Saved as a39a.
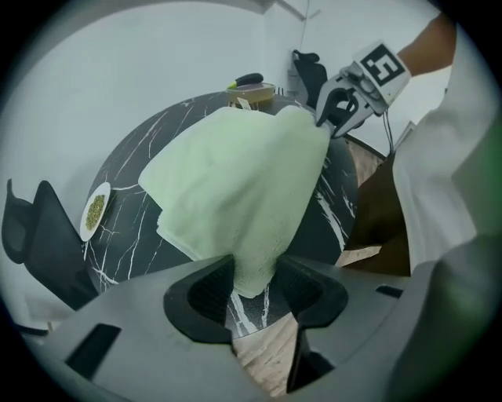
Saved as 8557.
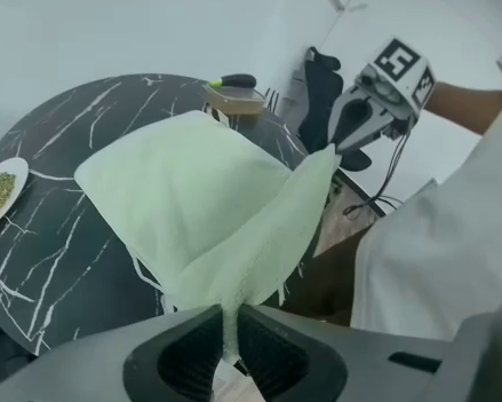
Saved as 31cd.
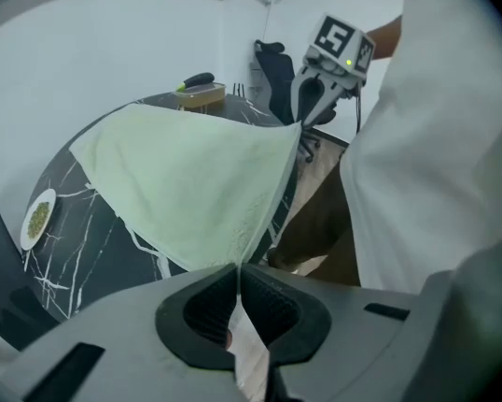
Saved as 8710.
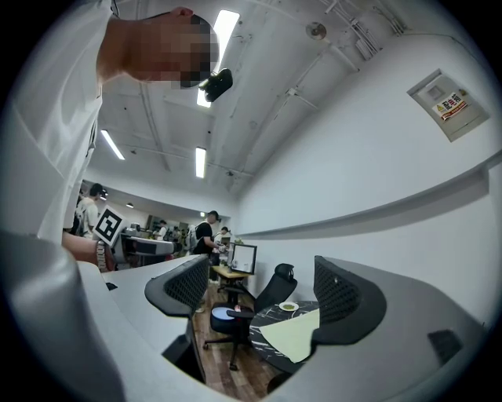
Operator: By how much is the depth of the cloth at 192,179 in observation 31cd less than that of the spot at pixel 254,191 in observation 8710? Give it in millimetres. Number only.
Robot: 2886
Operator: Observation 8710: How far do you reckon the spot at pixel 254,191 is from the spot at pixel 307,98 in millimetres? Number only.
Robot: 2316
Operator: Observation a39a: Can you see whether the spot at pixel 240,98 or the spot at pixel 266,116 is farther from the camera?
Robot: spot at pixel 240,98
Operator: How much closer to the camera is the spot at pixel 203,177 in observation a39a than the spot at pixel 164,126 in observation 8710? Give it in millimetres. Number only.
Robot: 2029
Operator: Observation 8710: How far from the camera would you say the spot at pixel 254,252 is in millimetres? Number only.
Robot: 1768
